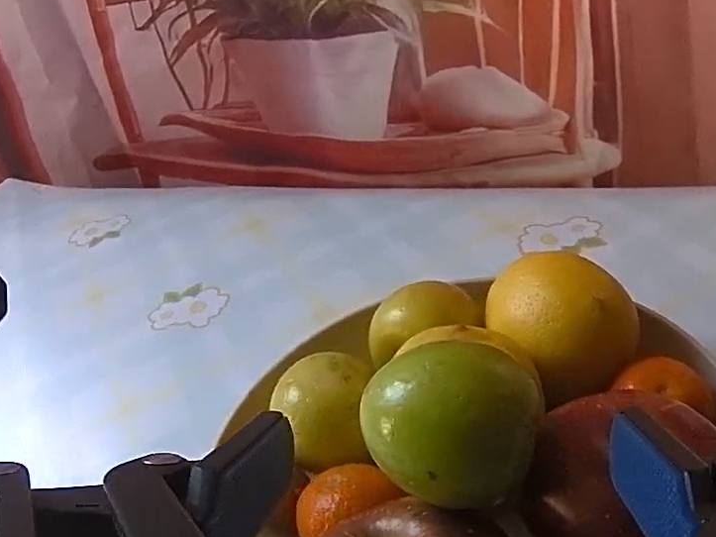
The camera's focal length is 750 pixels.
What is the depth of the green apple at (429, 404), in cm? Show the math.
Real span ≈ 4.8 cm
Opposite edges: (369, 381), (535, 445)
Apparent span = sqrt((535 - 369)^2 + (445 - 381)^2) = 178 px
Distance from the camera = focal length * real span / apparent span = 750 * 4.8 / 178 = 20.2 cm
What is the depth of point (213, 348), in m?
0.348
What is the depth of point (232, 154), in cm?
58.7
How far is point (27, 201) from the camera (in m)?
0.524
